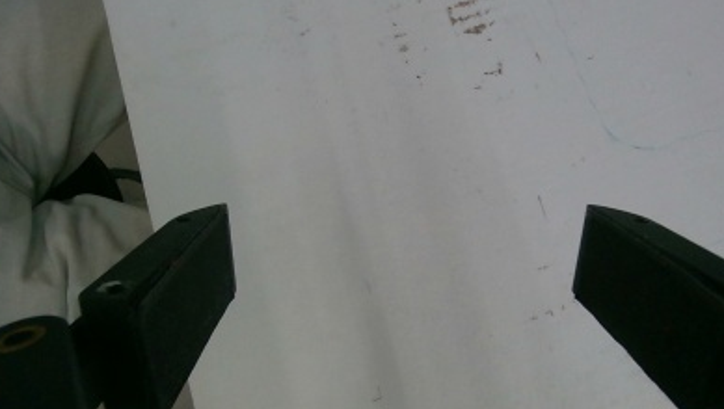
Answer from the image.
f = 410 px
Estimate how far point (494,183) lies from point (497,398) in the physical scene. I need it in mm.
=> It's about 132 mm.
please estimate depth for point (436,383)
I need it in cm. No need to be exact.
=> 24 cm or so.
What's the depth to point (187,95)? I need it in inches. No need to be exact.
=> It's roughly 10 in from the lens.
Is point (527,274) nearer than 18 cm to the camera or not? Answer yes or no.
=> no
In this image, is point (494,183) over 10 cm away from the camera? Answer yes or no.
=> yes
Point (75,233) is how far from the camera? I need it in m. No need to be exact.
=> Close to 0.36 m.
